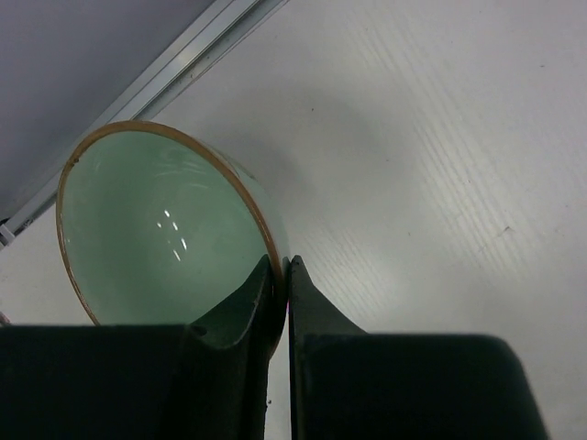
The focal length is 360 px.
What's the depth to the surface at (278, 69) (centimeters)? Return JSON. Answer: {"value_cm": 20.8}
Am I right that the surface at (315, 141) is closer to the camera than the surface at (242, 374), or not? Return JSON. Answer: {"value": false}
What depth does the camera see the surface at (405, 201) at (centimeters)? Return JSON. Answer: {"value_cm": 21.5}
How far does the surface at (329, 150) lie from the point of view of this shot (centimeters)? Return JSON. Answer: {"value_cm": 21.6}
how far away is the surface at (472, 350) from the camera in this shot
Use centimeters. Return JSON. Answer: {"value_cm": 3.4}
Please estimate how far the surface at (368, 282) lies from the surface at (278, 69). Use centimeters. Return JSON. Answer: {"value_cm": 14.5}
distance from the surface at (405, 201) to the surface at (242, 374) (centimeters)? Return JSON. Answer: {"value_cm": 16.8}
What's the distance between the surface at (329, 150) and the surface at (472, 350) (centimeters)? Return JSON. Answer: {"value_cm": 19.1}
